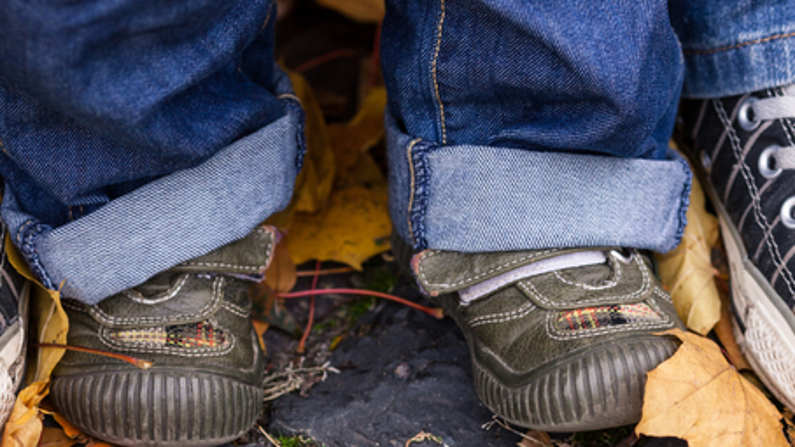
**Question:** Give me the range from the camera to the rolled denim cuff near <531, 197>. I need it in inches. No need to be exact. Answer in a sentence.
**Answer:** In camera coordinates, the rolled denim cuff near <531, 197> has a depth of 18 in.

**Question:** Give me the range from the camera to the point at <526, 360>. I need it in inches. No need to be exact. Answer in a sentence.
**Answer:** In camera coordinates, the point at <526, 360> has a depth of 18 in.

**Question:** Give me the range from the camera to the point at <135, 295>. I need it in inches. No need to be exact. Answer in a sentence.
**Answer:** In camera coordinates, the point at <135, 295> has a depth of 18 in.

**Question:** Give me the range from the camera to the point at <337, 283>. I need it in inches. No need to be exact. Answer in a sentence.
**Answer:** In camera coordinates, the point at <337, 283> has a depth of 22 in.

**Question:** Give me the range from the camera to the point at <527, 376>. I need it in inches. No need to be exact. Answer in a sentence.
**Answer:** In camera coordinates, the point at <527, 376> has a depth of 18 in.

